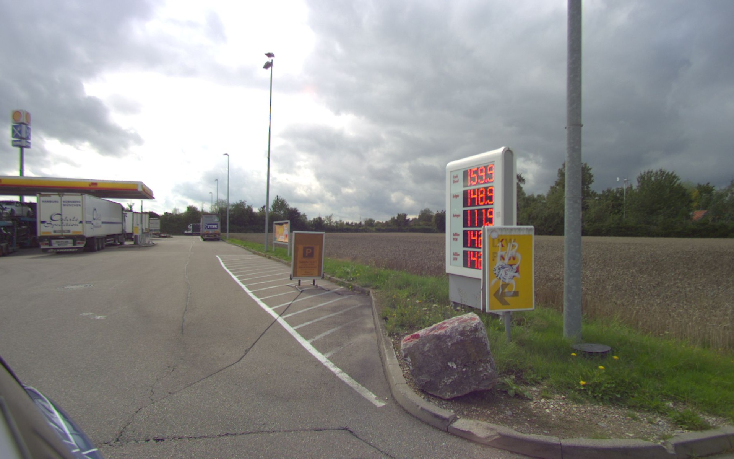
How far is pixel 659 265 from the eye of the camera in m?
10.5

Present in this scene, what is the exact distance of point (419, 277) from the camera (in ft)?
31.7

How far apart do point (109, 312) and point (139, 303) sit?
0.82 m

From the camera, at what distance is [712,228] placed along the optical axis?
151 ft

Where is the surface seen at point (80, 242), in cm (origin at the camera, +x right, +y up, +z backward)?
(-1894, -95, -2572)

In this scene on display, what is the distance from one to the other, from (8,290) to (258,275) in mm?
6412

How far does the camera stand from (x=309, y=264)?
1016 cm

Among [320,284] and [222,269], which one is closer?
[320,284]

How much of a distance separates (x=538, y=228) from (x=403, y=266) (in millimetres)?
7991

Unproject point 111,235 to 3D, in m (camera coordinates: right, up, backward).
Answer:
(-21.88, -0.60, -33.41)

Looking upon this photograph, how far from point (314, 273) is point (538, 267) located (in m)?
6.67

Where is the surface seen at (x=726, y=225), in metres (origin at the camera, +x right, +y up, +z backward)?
(43.15, 0.34, -45.05)

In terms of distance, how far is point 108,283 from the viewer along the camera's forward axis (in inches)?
430

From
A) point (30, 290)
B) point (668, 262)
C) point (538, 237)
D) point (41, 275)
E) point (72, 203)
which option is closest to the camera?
point (538, 237)

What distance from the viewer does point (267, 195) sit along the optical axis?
2484 centimetres

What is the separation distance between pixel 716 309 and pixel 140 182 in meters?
38.4

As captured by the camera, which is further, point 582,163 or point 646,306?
point 646,306

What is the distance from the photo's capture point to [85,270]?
14.8 metres

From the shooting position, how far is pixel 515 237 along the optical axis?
4.50 metres

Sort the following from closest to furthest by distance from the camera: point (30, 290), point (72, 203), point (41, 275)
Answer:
point (30, 290)
point (41, 275)
point (72, 203)

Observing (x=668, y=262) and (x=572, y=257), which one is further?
(x=668, y=262)

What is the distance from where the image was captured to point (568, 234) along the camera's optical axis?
15.0ft

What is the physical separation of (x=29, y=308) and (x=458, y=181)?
847 cm
